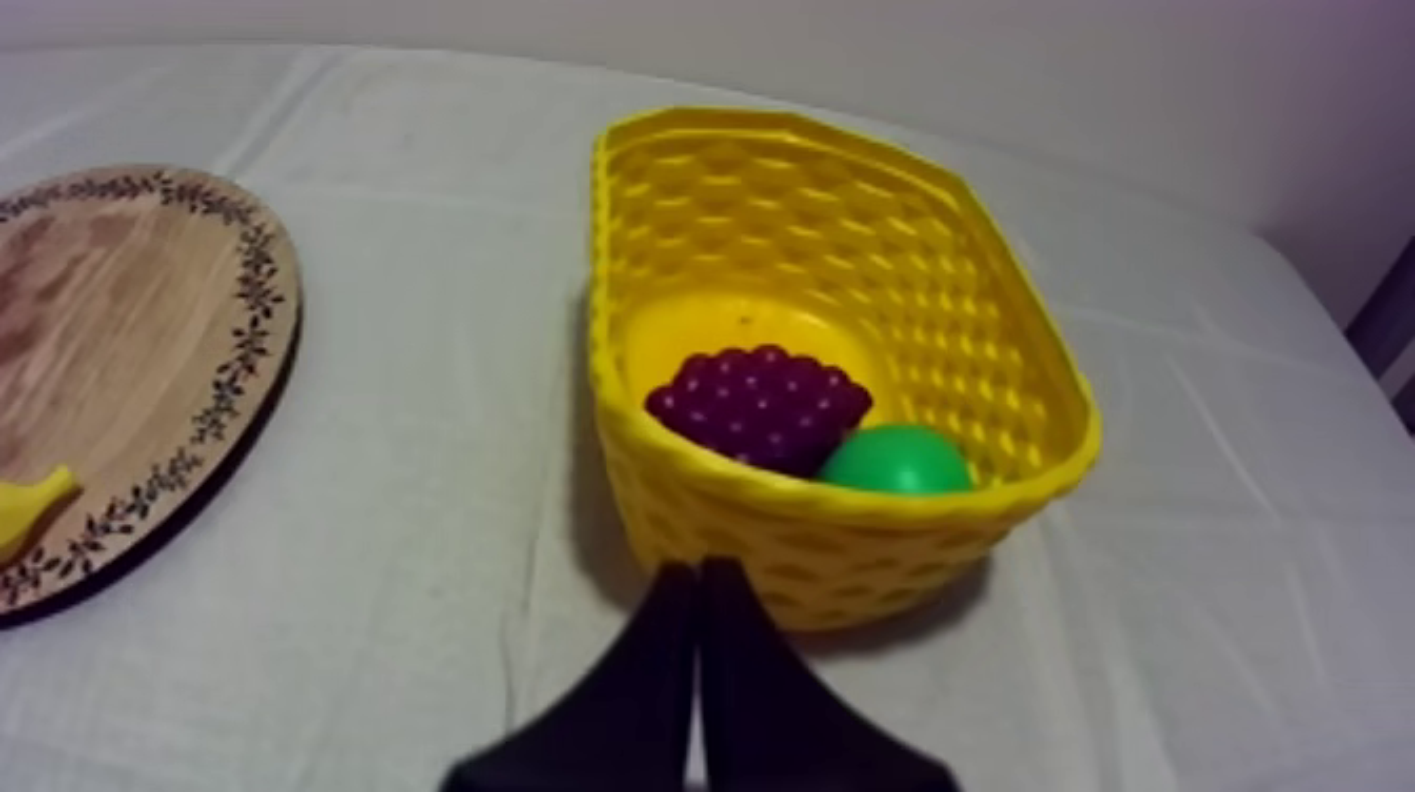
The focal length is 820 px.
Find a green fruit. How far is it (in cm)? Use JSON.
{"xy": [900, 462], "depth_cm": 28.6}
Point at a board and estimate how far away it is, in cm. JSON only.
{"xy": [129, 359], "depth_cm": 30.1}
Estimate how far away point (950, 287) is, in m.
0.367
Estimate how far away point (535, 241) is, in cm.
41.8
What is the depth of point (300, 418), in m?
0.309
